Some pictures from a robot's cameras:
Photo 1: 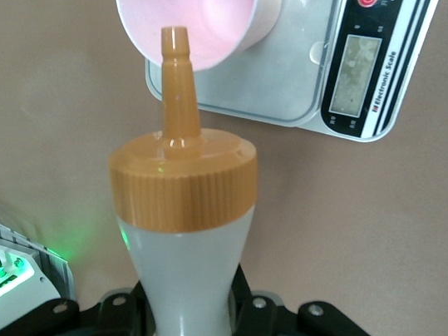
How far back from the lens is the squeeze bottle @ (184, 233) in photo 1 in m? 0.088 m
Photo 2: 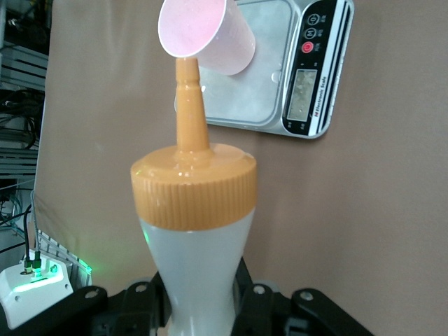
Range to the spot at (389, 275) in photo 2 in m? 0.259 m
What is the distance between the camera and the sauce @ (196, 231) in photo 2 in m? 0.086 m
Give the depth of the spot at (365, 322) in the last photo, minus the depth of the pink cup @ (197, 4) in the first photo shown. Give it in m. 0.058 m
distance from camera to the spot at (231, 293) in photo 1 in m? 0.129 m
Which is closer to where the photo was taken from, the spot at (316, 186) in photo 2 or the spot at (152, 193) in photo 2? the spot at (152, 193) in photo 2
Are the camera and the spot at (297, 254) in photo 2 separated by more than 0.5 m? nope
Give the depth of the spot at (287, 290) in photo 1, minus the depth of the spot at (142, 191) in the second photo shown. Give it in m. 0.260 m
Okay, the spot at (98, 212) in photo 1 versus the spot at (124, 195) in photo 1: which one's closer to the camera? the spot at (124, 195) in photo 1
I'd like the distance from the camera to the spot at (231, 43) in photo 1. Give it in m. 0.223 m
